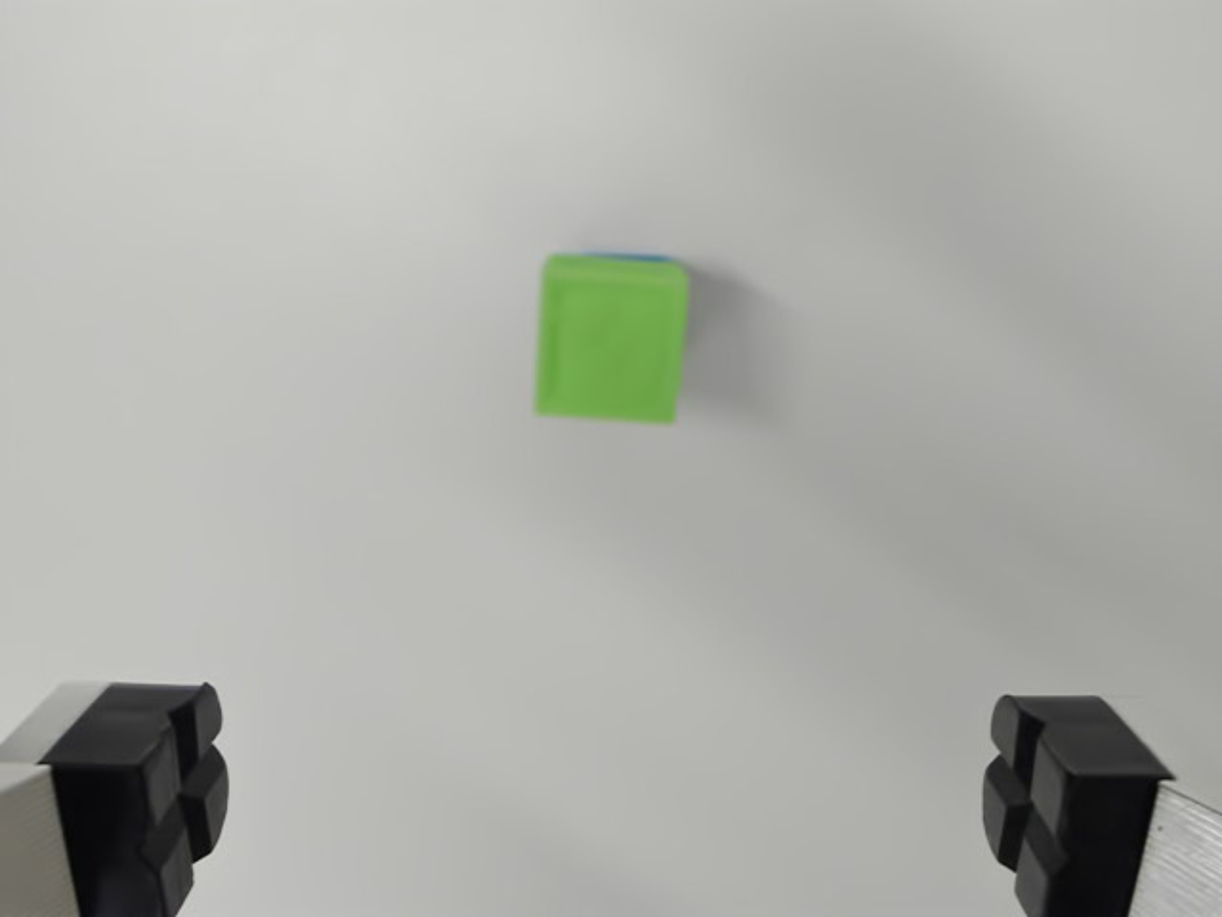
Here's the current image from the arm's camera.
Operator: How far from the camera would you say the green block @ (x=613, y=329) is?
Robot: 14.0 in.
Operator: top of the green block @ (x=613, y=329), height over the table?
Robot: Its top is 4.1 in up.
